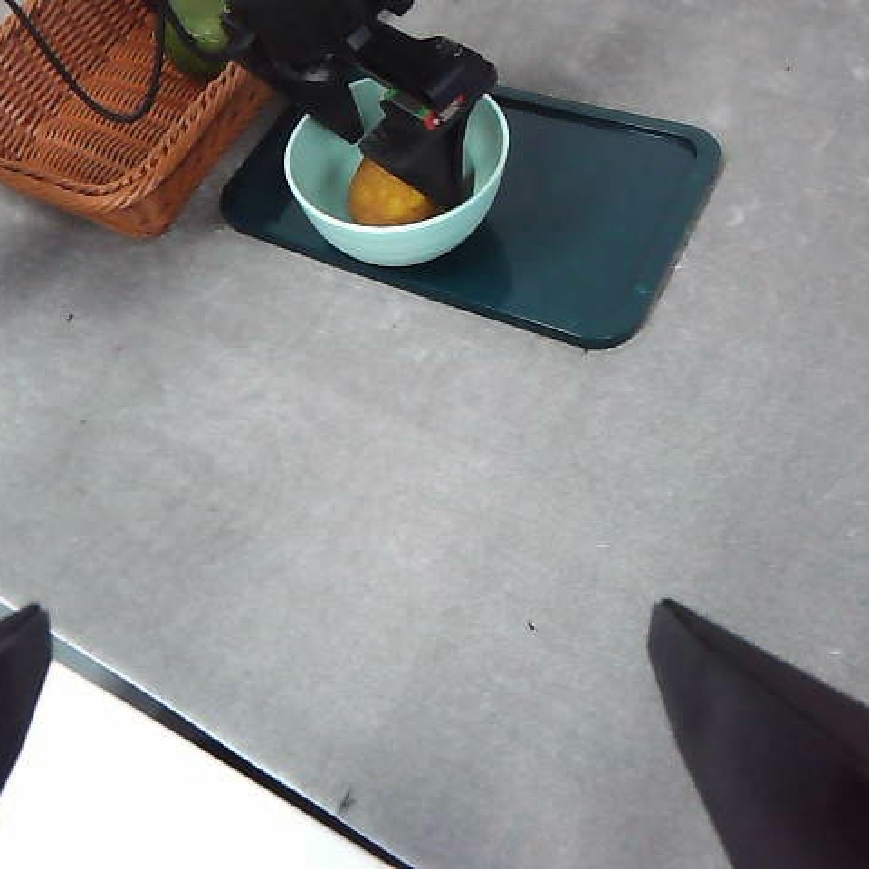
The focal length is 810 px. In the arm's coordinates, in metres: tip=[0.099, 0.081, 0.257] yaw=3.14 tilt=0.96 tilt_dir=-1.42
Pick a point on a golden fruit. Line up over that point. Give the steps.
Golden fruit: pixel (381, 198)
Going straight down, the gripper lands at: (477, 831)
Gap right in the picture ≈ -0.023 m
Gap up in the picture ≈ 0.299 m
Picture right, in the arm's axes = (cos(yaw), sin(yaw)) = (cos(3.14), sin(3.14)) = (-1.000, 0.002)
Picture up, in the arm's axes = (-sin(yaw), cos(yaw)) = (-0.002, -1.000)
Move = gap right * picture right + gap up * picture up = -0.023 * (-1.000, 0.002) + 0.299 * (-0.002, -1.000) = (0.022, -0.299) m
Goal = tip + move = (0.099, 0.081) + (0.022, -0.299) = (0.121, -0.218) m
Distance to move = sqrt(0.022^2 + (-0.299)^2) = 0.300 m
Lined up already (within 0.02 m)? 0.300 >= 0.02, so no
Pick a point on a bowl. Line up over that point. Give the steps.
Bowl: pixel (480, 163)
Going straight down, the gripper lands at: (477, 831)
Gap right in the picture ≈ 0.030 m
Gap up in the picture ≈ 0.322 m
Picture right, in the arm's axes = (cos(yaw), sin(yaw)) = (cos(3.14), sin(3.14)) = (-1.000, 0.002)
Picture up, in the arm's axes = (-sin(yaw), cos(yaw)) = (-0.002, -1.000)
Move = gap right * picture right + gap up * picture up = 0.030 * (-1.000, 0.002) + 0.322 * (-0.002, -1.000) = (-0.031, -0.322) m
Goal = tip + move = (0.099, 0.081) + (-0.031, -0.322) = (0.068, -0.241) m
Distance to move = sqrt((-0.031)^2 + (-0.322)^2) = 0.323 m
Lined up already (within 0.02 m)? 0.323 >= 0.02, so no
